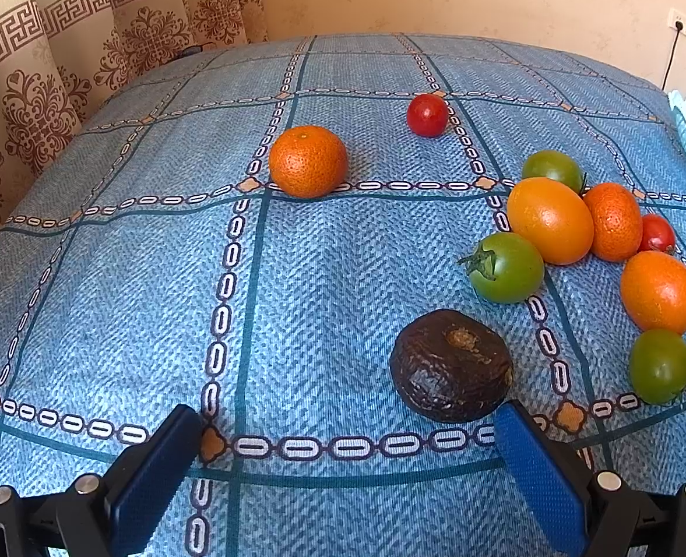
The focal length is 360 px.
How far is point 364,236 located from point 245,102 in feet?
0.62

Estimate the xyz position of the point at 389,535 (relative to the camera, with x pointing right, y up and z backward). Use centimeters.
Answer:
(1.4, -7.4, -8.4)

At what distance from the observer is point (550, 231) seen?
0.13 meters

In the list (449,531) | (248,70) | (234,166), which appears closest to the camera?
(449,531)

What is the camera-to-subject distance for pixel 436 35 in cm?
43.3

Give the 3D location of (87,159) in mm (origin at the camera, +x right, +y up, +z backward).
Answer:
(-214, 105, -233)

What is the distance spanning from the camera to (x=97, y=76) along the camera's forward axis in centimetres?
34.0

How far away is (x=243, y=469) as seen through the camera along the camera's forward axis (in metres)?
0.10

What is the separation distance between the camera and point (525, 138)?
0.722 feet

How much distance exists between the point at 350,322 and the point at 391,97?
8.30 inches

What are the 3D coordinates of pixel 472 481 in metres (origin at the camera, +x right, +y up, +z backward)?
(0.041, -0.063, -0.093)

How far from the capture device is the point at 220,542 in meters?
0.08

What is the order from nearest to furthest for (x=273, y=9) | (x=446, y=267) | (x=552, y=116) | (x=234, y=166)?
(x=446, y=267)
(x=234, y=166)
(x=552, y=116)
(x=273, y=9)

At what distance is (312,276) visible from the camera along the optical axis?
0.471 ft

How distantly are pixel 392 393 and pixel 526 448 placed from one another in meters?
0.05

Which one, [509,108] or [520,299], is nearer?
[520,299]

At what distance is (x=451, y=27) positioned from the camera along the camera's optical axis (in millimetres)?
905

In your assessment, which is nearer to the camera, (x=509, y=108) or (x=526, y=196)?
(x=526, y=196)

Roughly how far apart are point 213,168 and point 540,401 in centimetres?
21.0

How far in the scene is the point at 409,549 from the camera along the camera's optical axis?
0.08 m

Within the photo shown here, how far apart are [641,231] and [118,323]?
0.24 m

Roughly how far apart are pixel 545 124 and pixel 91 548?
1.103 ft
